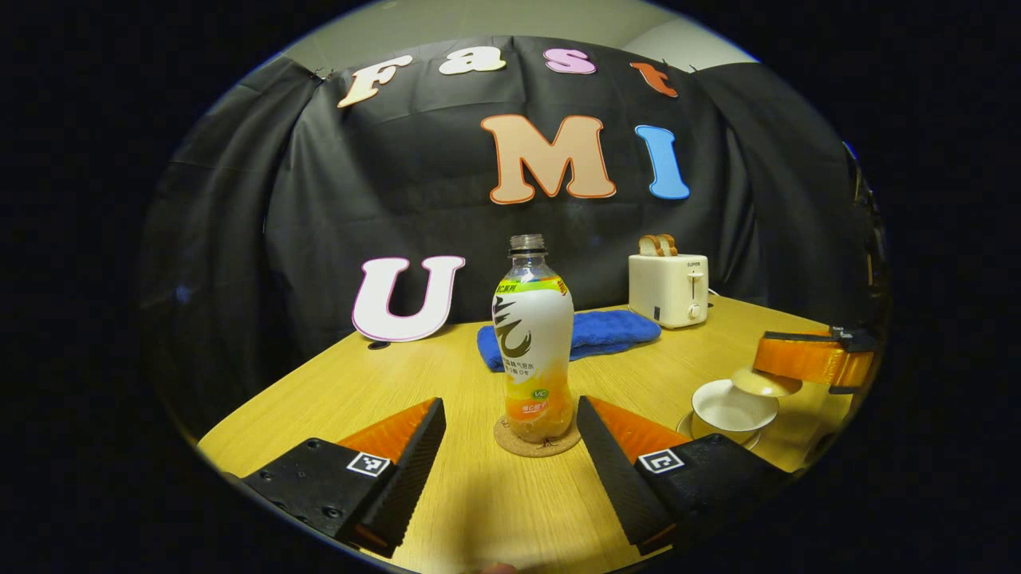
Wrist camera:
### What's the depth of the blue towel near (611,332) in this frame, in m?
0.368m

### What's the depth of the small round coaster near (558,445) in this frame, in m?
0.182m

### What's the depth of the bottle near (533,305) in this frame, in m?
0.157m

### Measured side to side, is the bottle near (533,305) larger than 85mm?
No

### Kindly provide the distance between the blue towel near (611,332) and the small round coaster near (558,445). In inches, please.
9.2in

